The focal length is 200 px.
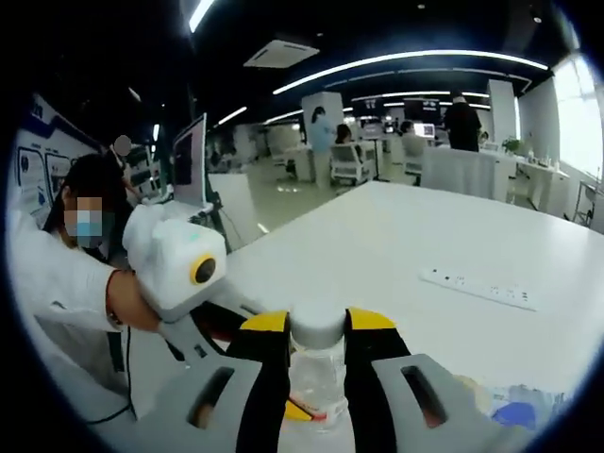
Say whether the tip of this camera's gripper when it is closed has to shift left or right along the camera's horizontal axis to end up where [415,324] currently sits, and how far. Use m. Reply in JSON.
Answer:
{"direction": "right", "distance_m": 0.152}

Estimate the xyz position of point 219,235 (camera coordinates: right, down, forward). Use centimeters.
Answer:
(-6.8, 1.2, 13.5)

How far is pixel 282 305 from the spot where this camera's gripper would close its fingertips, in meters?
0.249

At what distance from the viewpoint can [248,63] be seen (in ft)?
7.776

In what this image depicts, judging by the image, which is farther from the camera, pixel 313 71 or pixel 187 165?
pixel 313 71

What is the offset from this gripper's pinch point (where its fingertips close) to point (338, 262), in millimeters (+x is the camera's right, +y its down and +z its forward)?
(46, 42, 317)

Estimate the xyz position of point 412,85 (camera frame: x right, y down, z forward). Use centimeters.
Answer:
(257.3, -346.1, 380.6)

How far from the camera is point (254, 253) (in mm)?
525

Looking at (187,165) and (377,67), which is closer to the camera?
(187,165)

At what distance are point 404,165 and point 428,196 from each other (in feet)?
7.164

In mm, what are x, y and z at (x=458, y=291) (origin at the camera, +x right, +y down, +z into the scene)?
(275, 135, 287)

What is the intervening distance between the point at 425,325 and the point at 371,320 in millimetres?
247

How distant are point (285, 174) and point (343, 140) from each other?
104.14 inches

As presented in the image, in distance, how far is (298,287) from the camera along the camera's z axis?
38.7 cm

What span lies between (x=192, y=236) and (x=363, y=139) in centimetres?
357.9

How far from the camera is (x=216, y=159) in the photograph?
473.3 cm

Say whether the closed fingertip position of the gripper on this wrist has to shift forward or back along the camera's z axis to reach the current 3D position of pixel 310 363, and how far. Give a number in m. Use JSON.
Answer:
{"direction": "forward", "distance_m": 0.098}

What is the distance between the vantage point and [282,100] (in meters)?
4.780

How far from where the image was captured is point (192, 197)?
0.487 meters

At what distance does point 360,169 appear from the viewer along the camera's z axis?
2688 millimetres

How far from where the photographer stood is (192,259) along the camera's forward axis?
0.109m

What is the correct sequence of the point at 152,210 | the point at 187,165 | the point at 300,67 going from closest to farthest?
the point at 152,210
the point at 187,165
the point at 300,67

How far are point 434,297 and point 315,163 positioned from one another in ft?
11.622

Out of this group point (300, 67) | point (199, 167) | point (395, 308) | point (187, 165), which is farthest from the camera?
point (300, 67)

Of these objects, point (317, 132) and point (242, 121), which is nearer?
point (317, 132)

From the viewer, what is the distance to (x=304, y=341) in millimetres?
96

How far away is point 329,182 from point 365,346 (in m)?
3.542
